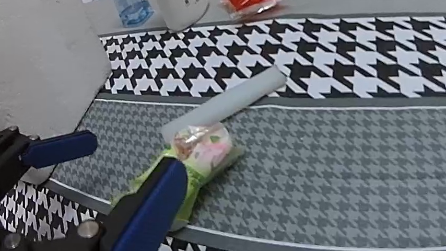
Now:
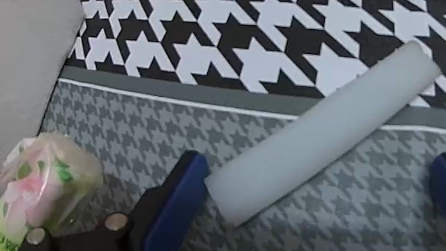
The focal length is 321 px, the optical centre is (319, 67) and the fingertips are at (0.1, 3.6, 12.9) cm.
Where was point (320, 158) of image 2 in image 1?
[213, 117]
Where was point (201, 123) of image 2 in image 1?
[167, 111]
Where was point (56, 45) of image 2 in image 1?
[94, 81]
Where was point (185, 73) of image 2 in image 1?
[164, 91]
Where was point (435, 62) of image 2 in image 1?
[289, 75]
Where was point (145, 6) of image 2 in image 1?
[148, 61]
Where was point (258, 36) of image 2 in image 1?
[203, 72]
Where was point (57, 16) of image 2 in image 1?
[95, 65]
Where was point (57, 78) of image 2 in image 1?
[93, 98]
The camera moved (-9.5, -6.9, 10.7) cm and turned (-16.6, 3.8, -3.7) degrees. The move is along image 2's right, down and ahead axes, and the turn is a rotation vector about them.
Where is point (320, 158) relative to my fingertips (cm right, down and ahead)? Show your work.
Same point in image 1: (213, 117)
Lens distortion: small
Corrected for the turn = (213, 117) rotated by (16.6, -3.8, 3.7) degrees = (189, 16)
Parallax in y = 16 - 158 = -142 px
Pixels from centre = 16 - 67 = -51 px
Depth = (focal length * move down - pixels from centre * move ahead) / parallax = (321 * (-6.9) - (-51) * 10.7) / (-142) = (-2214.9 - (-545.7)) / (-142) = -1669.2 / (-142) = 11.8 cm
Right of the camera = (x - centre x) * depth / focal length = (320 - 319) * 11.8 / 321 = 0.0 cm
Down from the camera = (y - centre y) * depth / focal length = (158 - 67) * 11.8 / 321 = 3.3 cm
Offset = (right, down, depth) - fingertips = (0.0, 3.3, 11.8) - (0.1, 3.6, 12.9) = (-0.1, -0.3, -1.1) cm
Between the fingers? yes
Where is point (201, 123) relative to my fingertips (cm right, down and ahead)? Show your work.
Same point in image 1: (167, 111)
Lens distortion: noticeable, but triangulation still works here
Corrected for the turn = (167, 111) rotated by (16.6, -3.8, 3.7) degrees = (139, 6)
Parallax in y = 6 - 123 = -117 px
Pixels from centre = 6 - 67 = -61 px
Depth = (focal length * move down - pixels from centre * move ahead) / parallax = (321 * (-6.9) - (-61) * 10.7) / (-117) = (-2214.9 - (-652.7)) / (-117) = -1562.2 / (-117) = 13.4 cm
Right of the camera ≈ -5.2 cm
Down from the camera ≈ 2.4 cm
Offset = (right, down, depth) - fingertips = (-5.2, 2.4, 13.4) - (0.1, 3.6, 12.9) = (-5.3, -1.2, 0.5) cm
Between the fingers? no
